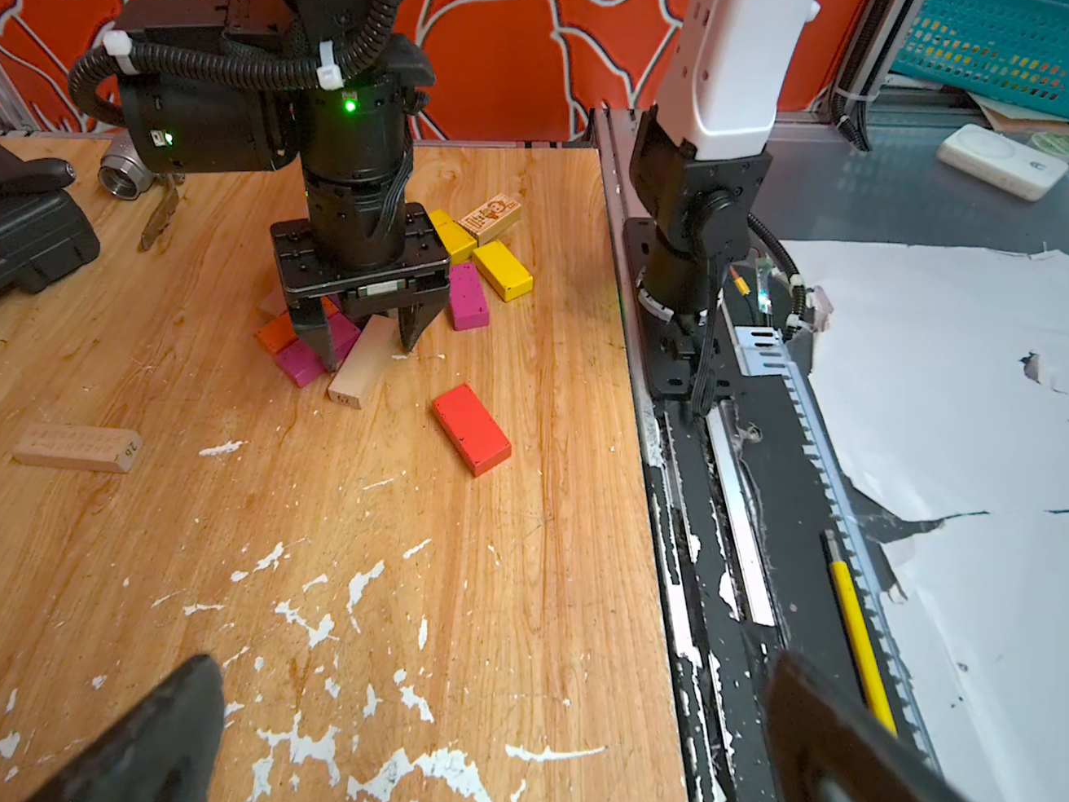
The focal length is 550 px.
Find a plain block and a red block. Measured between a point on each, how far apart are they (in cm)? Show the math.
Plain block: at (471, 309), depth ≈ 45.0 cm
Red block: at (481, 444), depth ≈ 37.3 cm
Gap in the image plane ≈ 9.4 cm
Depth gap = 45.0 - 37.3 = 7.7 cm
Straight-line distance = sqrt(gap in the image plane^2 + depth gap^2) = sqrt(9.4^2 + 7.7^2) = 12.2 cm
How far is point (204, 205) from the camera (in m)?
0.559
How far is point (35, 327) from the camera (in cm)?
45.5
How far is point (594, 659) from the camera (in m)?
0.305
